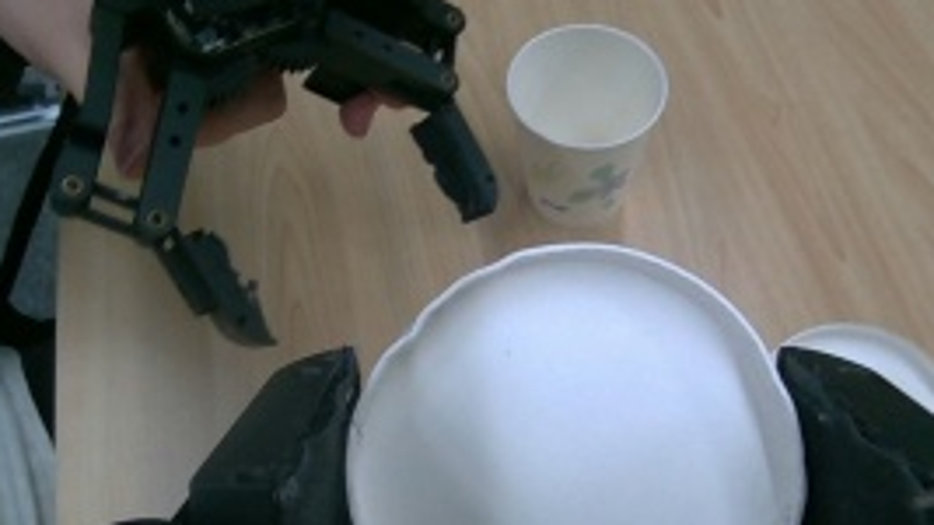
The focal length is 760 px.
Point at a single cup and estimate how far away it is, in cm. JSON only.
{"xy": [589, 120], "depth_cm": 39.8}
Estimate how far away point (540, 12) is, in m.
0.47
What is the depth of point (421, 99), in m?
0.27
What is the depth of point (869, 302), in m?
0.38
